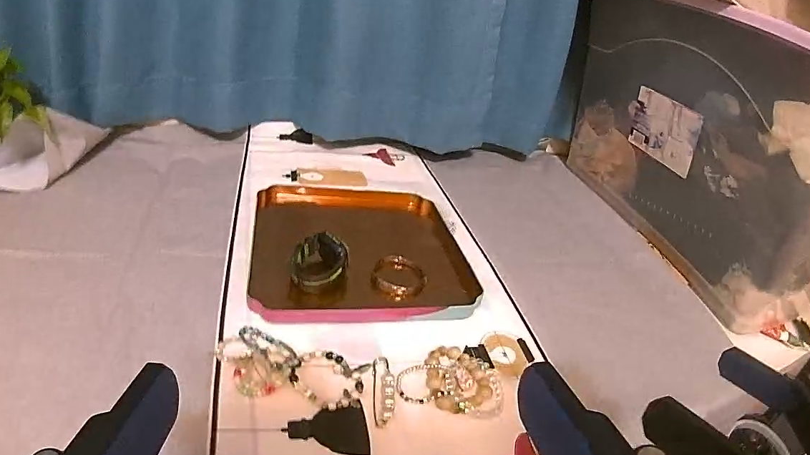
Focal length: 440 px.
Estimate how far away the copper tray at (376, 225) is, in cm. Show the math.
Actual size: about 25.7 cm
Opposite edges: (252, 253), (461, 253)
Size in the image = 461 - 252 = 209 px
Distance = focal length * actual size / size in the image = 440 * 25.7 / 209 = 54.1 cm
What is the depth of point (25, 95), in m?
0.515
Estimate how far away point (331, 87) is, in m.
0.719
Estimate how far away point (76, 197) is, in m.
0.565
